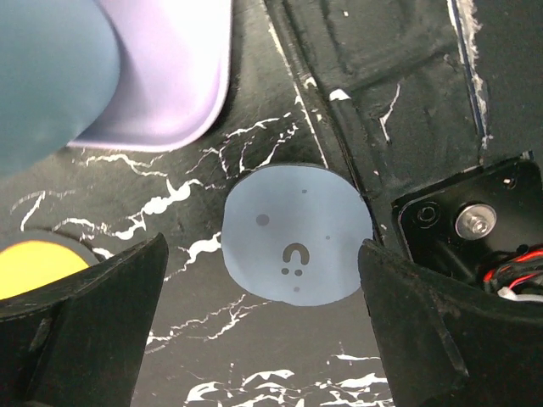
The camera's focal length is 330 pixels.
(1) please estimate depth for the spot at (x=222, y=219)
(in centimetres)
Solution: It's 17.9 cm away.
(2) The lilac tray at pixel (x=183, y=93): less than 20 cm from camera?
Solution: yes
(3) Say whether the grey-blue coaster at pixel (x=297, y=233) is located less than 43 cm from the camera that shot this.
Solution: yes
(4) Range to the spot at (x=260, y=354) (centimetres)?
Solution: It's roughly 21.4 cm from the lens.
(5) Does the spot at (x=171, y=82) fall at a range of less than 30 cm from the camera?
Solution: yes
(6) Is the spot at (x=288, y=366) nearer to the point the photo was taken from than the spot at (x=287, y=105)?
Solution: no
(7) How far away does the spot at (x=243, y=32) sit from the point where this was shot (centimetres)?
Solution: Roughly 14.4 cm.
